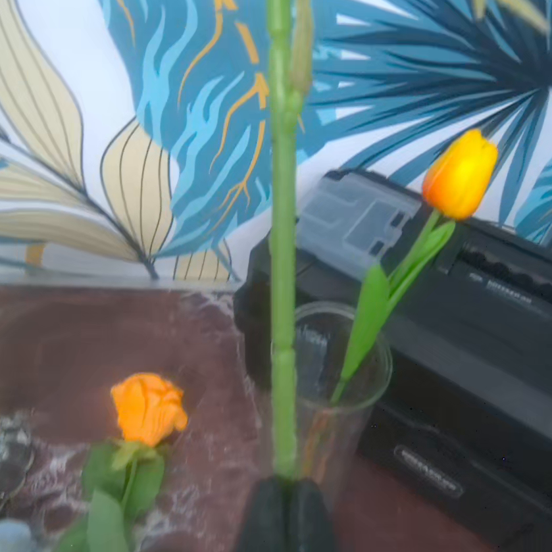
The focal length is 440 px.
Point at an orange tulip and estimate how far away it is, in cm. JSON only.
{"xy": [460, 176], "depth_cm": 23.7}
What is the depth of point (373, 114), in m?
0.487
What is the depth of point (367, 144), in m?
0.509
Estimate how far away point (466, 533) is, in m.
0.404
